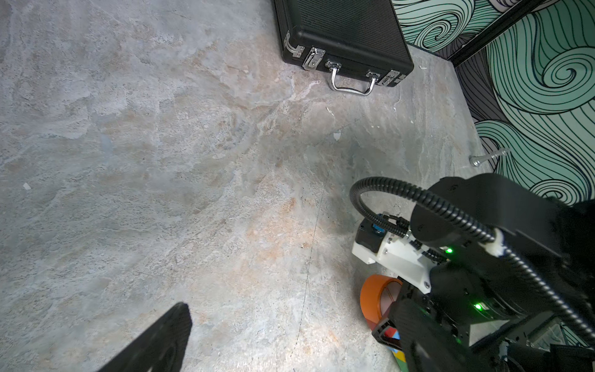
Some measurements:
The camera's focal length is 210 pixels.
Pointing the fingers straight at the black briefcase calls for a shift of 91 millimeters right and 148 millimeters up.
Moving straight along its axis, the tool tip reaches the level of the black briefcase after 392 millimeters.
